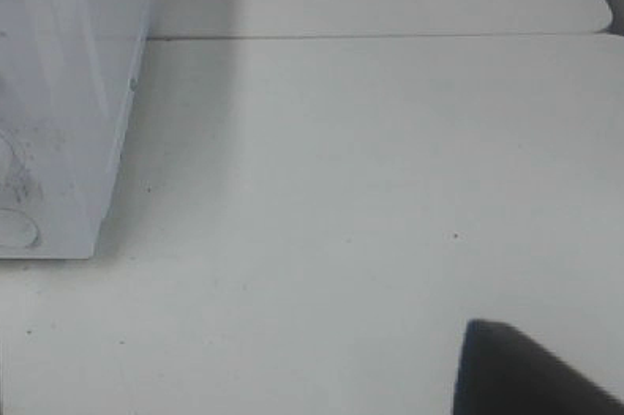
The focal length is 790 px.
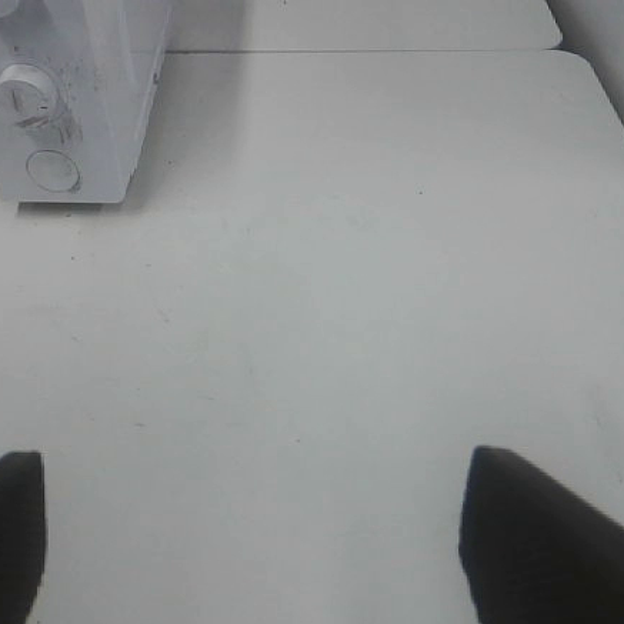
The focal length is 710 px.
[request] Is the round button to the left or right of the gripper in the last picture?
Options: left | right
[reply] left
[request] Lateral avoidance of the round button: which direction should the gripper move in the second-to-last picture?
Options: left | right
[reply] right
